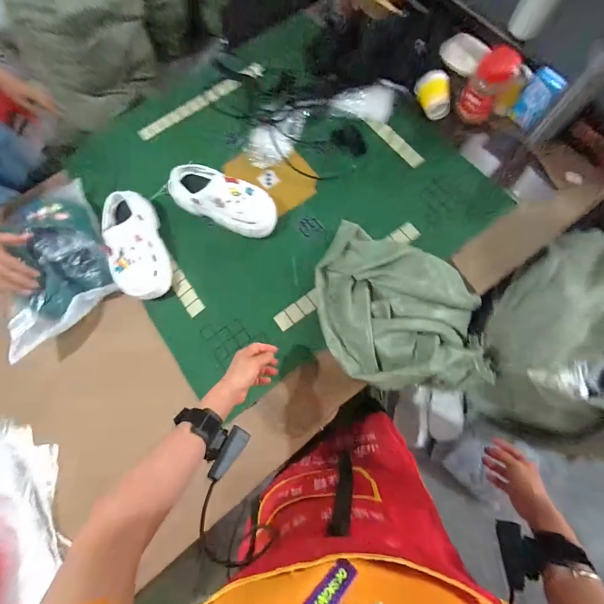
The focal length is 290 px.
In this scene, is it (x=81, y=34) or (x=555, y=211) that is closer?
(x=555, y=211)

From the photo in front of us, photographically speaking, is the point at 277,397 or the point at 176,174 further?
the point at 176,174

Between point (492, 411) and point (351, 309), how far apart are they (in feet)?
2.81

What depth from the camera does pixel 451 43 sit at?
2.480ft

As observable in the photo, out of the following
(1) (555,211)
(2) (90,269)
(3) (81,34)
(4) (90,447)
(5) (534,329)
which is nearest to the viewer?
(4) (90,447)

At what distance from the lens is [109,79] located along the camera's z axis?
147.1 centimetres

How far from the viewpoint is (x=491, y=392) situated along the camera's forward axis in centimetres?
105.1

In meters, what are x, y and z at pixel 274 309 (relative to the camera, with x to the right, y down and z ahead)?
(-0.061, 0.018, 0.665)

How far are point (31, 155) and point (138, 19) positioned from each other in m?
1.10

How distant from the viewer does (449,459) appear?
1.21 meters

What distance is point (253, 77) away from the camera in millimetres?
833

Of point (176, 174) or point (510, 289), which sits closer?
point (176, 174)

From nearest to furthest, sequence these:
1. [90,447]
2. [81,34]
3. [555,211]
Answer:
[90,447], [555,211], [81,34]

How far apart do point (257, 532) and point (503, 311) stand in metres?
0.88

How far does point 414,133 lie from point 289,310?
601 millimetres

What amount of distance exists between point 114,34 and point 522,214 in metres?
1.93

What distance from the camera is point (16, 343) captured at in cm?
60.8

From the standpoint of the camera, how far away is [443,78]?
2.569 ft

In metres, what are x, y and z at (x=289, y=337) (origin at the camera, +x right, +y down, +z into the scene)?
(-0.028, 0.078, 0.643)

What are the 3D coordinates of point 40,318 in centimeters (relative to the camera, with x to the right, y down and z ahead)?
(-54.7, 3.5, 61.6)

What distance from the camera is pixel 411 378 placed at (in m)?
0.58

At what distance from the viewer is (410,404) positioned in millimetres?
1180

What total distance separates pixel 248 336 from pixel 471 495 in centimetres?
113.8
